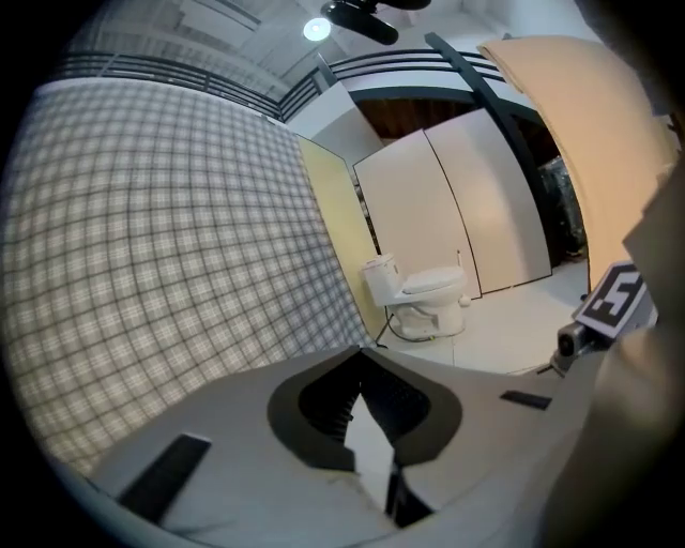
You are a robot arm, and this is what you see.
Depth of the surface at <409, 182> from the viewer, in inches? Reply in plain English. From where the picture was taken, the surface at <409, 182> is about 48.9in away.
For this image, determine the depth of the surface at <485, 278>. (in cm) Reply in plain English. The distance from the camera to the surface at <485, 278> is 107.2cm.
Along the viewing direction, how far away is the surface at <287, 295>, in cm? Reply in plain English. The surface at <287, 295> appears at a camera distance of 62.4cm.
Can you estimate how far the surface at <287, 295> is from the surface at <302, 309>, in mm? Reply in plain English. The segment joining the surface at <302, 309> and the surface at <287, 295> has a length of 94mm.
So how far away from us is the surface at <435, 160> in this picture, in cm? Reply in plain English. The surface at <435, 160> has a depth from the camera of 110.7cm.
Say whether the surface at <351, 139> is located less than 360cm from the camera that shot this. Yes.
